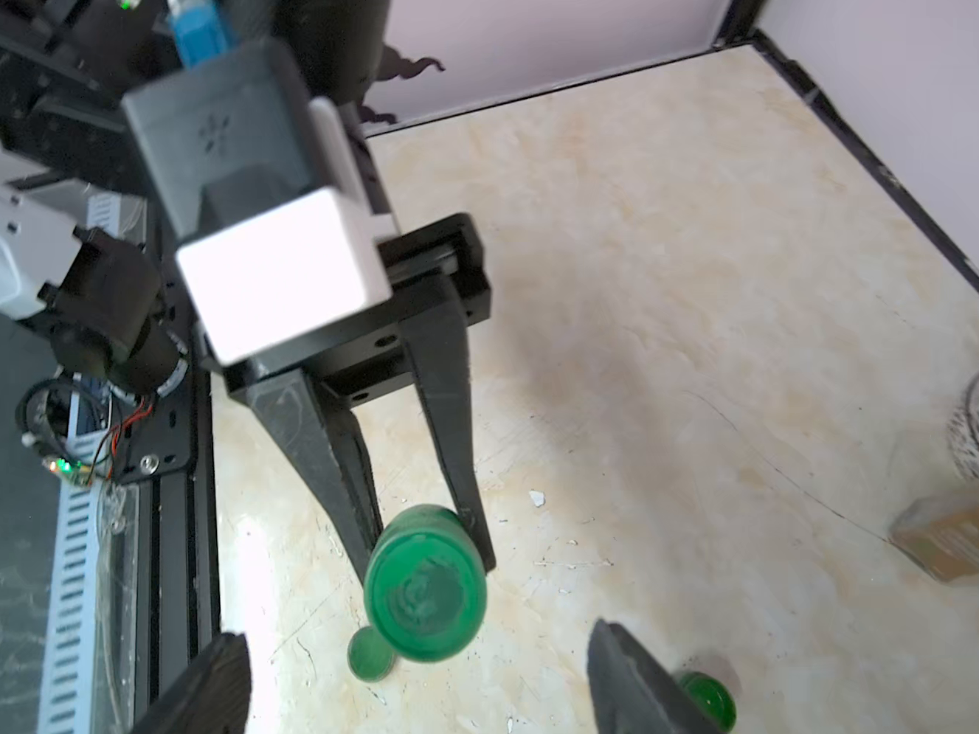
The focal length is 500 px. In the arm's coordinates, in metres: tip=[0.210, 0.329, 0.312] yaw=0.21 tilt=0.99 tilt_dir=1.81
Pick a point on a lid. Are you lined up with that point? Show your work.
Lid: pixel (425, 599)
Going straight down, the gripper lands at: (425, 663)
Gap right in the image ≈ 0.000 m
Gap up in the image ≈ 0.013 m
Image right, in the arm's axes = (cos(yaw), sin(yaw)) = (cos(0.21), sin(0.21)) = (0.978, 0.208)
Image up, in the arm's axes = (-sin(yaw), cos(yaw)) = (-0.208, 0.978)
Move = gap right × image right + gap up × image up = 0.000 × (0.978, 0.208) + 0.013 × (-0.208, 0.978) = (-0.003, 0.013) m
New position = tip + move = (0.210, 0.329) + (-0.003, 0.013) = (0.207, 0.342) m
Distance to move = √((-0.003)² + 0.013²) = 0.013 m
Lined up (within 0.02 m)? 0.013 < 0.02, so yes
